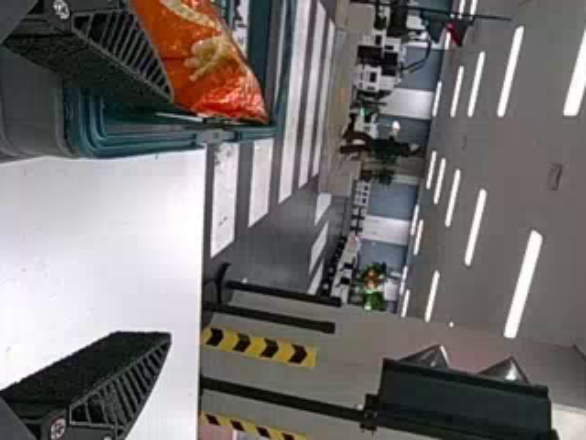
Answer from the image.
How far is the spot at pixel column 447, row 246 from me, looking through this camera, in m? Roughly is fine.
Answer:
8.1
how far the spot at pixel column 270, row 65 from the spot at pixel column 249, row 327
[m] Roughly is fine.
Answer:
2.6
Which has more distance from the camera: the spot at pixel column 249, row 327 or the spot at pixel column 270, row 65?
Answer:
spot at pixel column 249, row 327
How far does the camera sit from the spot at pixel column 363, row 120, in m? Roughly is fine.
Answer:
8.9
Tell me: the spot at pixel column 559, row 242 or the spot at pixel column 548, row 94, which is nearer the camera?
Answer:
spot at pixel column 559, row 242
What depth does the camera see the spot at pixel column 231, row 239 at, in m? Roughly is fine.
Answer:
3.1
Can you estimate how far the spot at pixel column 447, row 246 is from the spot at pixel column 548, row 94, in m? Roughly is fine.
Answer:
4.4
